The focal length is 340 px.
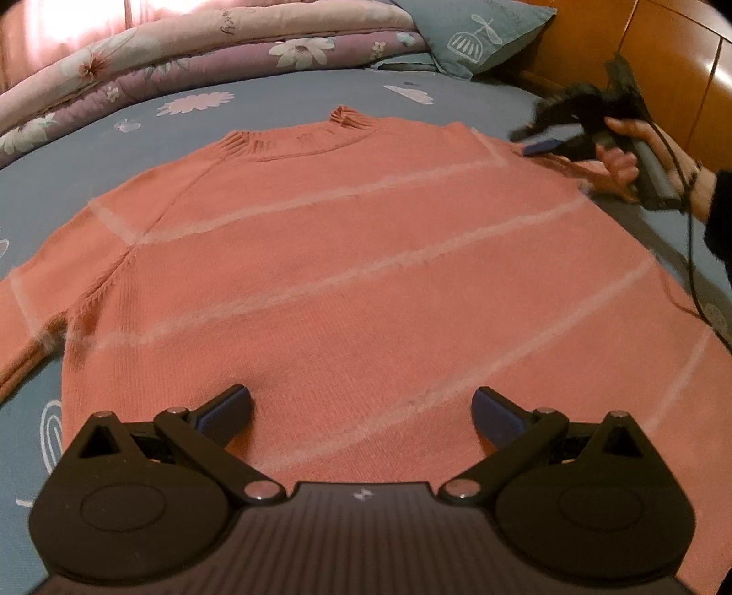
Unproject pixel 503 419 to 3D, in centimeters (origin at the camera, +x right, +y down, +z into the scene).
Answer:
(5.1, 4.0, 11.1)

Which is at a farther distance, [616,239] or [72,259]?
[616,239]

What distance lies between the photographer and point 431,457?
13.1 cm

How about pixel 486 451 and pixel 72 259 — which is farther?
pixel 72 259

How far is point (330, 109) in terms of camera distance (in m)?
0.43

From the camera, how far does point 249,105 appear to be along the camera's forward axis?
45.5 cm

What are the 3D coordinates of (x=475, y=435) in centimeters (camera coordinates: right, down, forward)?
(5.0, 5.6, 13.8)

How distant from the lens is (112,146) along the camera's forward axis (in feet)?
1.18

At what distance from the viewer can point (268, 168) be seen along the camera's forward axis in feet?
0.94

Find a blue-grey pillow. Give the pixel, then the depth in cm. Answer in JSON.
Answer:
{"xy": [476, 32], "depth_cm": 64.8}

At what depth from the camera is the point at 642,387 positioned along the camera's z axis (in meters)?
0.15

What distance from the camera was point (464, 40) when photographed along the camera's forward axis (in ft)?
2.19

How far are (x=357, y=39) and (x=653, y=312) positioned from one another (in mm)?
889

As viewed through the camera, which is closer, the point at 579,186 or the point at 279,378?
the point at 279,378

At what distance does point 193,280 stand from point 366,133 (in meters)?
0.26

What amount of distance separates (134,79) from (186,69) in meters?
0.13

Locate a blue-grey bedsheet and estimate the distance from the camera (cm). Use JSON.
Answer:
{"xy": [284, 98], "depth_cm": 48.1}

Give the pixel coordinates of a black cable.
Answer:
(690, 256)

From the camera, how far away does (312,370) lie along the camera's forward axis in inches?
6.12

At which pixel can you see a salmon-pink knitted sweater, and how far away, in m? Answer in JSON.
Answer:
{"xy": [366, 274], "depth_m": 0.200}

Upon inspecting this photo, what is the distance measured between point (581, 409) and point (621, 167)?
0.29 m

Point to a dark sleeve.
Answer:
(720, 214)

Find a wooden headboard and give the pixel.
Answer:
[676, 60]
